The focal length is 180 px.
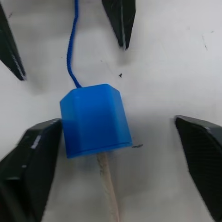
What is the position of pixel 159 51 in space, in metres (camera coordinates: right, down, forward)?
(0.032, -0.039, 0.120)

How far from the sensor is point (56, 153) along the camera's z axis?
8.7 centimetres

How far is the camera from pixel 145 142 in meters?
0.103

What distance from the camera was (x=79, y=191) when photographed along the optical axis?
0.092 m

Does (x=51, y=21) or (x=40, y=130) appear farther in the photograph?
(x=51, y=21)

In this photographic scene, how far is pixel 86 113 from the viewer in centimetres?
8.2

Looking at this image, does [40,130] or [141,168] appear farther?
[141,168]

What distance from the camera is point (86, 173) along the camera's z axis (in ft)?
0.308

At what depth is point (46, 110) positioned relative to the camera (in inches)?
4.03

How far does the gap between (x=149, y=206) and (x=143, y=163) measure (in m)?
0.021

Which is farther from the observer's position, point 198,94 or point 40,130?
point 198,94

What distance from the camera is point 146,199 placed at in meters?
0.095

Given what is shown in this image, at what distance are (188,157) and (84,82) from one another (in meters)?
0.071

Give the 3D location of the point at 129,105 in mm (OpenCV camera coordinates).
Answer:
(11, -3, 108)

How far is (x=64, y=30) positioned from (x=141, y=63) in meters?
0.054

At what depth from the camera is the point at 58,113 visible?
103 mm

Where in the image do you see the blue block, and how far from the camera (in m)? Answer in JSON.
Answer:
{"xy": [94, 118], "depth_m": 0.082}

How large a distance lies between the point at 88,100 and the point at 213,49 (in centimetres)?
9.7
